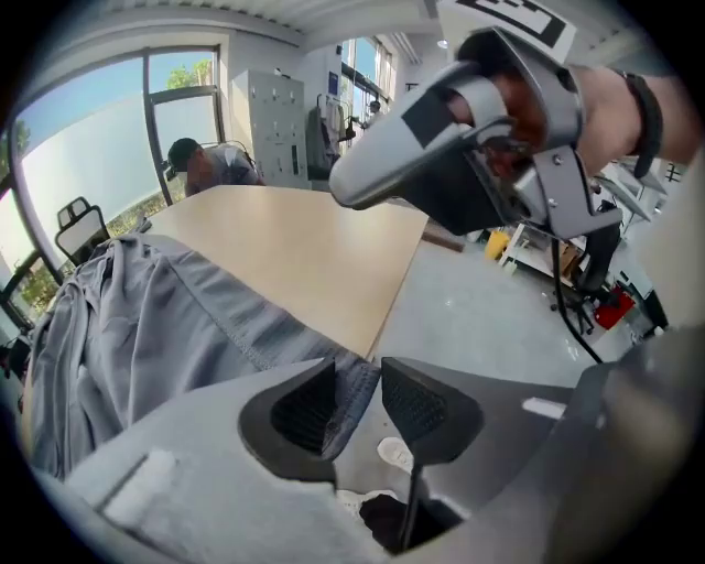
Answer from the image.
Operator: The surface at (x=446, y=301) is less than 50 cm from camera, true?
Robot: No.
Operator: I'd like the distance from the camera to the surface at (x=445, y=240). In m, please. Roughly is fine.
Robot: 1.69 m.
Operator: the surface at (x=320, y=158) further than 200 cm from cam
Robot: Yes.
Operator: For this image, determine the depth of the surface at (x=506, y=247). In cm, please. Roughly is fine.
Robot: 159 cm.
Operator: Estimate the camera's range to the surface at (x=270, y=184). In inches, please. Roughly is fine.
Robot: 69 in.
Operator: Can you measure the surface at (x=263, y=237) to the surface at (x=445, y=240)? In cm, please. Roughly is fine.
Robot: 189 cm.
